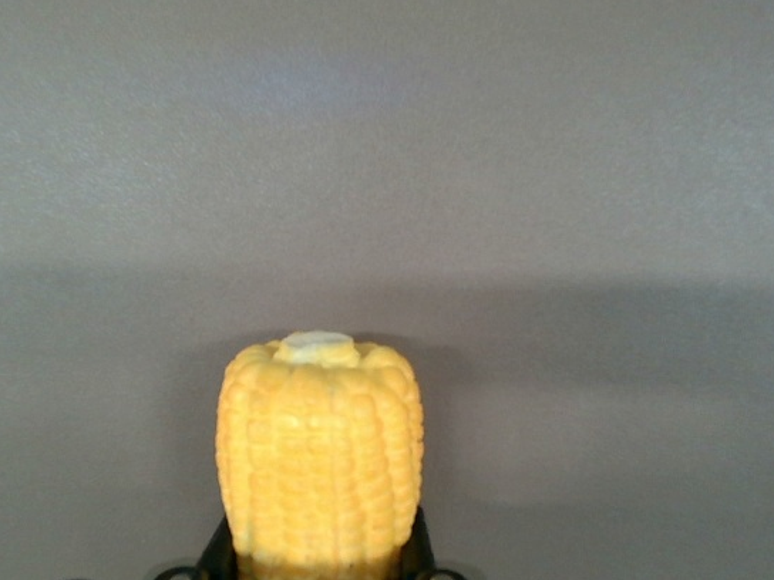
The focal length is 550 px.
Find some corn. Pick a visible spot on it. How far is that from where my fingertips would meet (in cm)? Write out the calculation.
Where the fingertips would meet: at (328, 538), depth ≈ 16.4 cm
Corn: at (319, 427), depth ≈ 12.0 cm
Forward = object depth - fingertip depth = 12.0 - 16.4 = -4.4 cm
Right of the fingertips ≈ 0.1 cm
Down from the fingertips ≈ -4.0 cm
Distance = √(forward² + right² + down²) = √((-4.4)² + 0.1² + (-4.0)²) = 5.9 cm
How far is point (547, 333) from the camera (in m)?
0.15
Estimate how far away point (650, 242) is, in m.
0.15
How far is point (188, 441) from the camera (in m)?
0.17
